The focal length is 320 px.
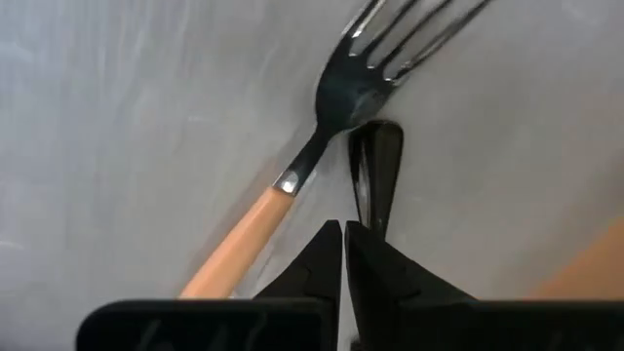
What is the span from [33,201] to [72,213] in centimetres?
1.3

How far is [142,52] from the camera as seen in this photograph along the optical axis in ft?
0.290

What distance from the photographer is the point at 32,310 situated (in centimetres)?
16.2

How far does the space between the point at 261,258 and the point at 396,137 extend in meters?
0.081

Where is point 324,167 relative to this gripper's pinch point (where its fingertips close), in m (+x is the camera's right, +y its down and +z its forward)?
(-0.007, -0.023, 0.005)

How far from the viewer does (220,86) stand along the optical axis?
9.5cm

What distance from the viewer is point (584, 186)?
0.126 meters

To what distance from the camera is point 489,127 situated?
108 mm

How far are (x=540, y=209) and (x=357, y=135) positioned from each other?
90 mm

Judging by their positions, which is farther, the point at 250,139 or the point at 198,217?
the point at 198,217

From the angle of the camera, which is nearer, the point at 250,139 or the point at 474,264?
the point at 250,139

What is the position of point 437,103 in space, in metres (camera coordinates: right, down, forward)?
(0.040, -0.024, 0.102)

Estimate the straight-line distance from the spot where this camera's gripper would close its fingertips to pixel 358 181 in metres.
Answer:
0.019

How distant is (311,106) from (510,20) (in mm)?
61

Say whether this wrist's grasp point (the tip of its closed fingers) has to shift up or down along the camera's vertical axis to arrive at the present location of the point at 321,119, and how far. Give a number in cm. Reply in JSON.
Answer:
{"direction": "up", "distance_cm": 3.8}

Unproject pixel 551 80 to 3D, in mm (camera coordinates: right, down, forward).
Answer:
(75, -31, 99)

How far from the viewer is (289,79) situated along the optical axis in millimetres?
95

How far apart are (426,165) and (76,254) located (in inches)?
6.04

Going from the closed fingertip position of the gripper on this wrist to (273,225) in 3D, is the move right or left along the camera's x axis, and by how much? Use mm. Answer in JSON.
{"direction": "left", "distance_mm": 26}

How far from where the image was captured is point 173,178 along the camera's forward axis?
0.115 metres

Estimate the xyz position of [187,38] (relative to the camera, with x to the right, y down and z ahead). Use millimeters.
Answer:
(-35, -39, 87)

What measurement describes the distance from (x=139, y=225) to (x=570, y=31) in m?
0.163

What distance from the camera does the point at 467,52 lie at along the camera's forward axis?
0.304ft

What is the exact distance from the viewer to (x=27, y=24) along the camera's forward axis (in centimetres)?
8.3

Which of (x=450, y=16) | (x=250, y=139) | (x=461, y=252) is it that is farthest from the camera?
(x=461, y=252)

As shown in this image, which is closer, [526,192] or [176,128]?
[176,128]

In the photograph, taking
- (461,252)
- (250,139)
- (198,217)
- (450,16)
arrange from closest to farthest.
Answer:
1. (450,16)
2. (250,139)
3. (198,217)
4. (461,252)
